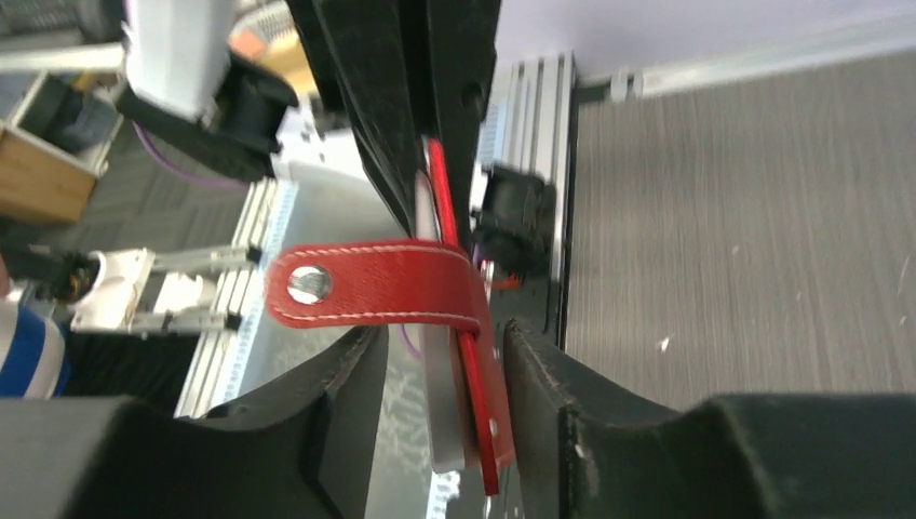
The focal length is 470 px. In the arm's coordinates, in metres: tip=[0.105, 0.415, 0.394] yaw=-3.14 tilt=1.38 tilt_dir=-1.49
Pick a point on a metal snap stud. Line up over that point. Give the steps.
Metal snap stud: pixel (310, 280)
Where the gripper would land: (442, 322)
Gap right in the image ≈ -0.012 m
Gap up in the image ≈ -0.005 m (measured parallel to the ground, though from here the point appears above the landing spot)
Image right, in the arm's axes = (cos(yaw), sin(yaw)) = (cos(-3.14), sin(-3.14)) = (-1.000, -0.002)
Image up, in the arm's axes = (-sin(yaw), cos(yaw)) = (0.002, -1.000)
Move = gap right * image right + gap up * image up = -0.012 * (-1.000, -0.002) + (-0.005) * (0.002, -1.000) = (0.012, 0.005) m
Target = tip + move = (0.105, 0.415) + (0.012, 0.005) = (0.117, 0.420) m
Distance to move = sqrt(0.012^2 + 0.005^2) = 0.013 m
Lined up to begin with (within 0.02 m)? 0.013 < 0.02, so yes
